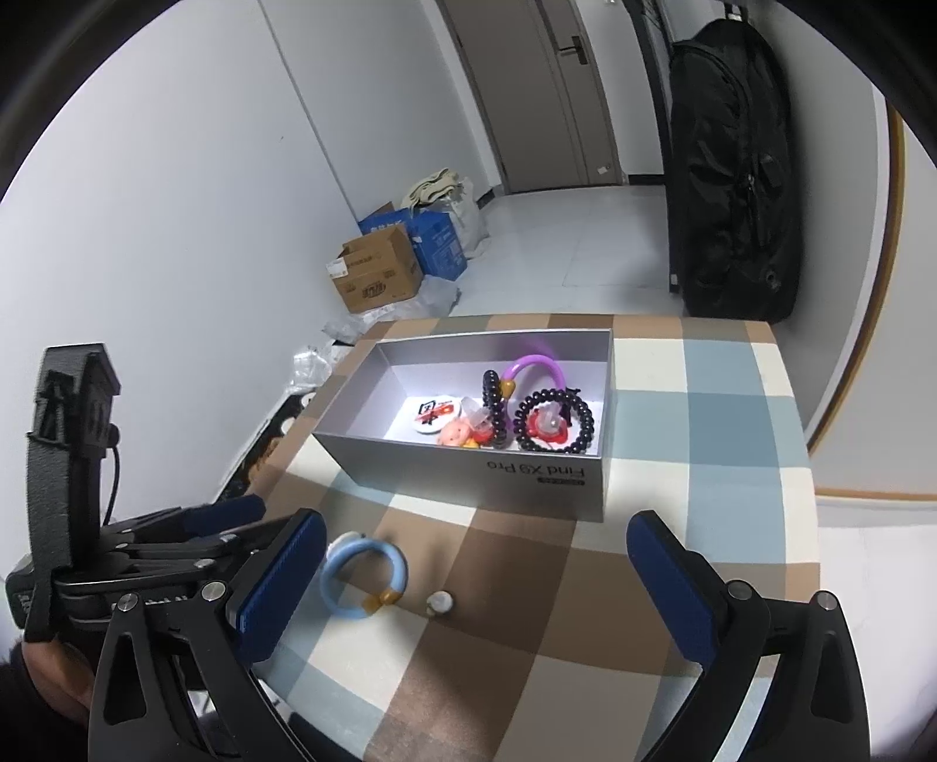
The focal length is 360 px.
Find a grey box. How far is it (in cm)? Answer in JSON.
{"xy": [548, 485], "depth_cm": 17.2}
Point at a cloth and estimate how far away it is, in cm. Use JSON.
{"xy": [554, 657], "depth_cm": 14.3}
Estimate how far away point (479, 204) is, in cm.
212.2
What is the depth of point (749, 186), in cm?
25.0
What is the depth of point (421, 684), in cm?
14.8
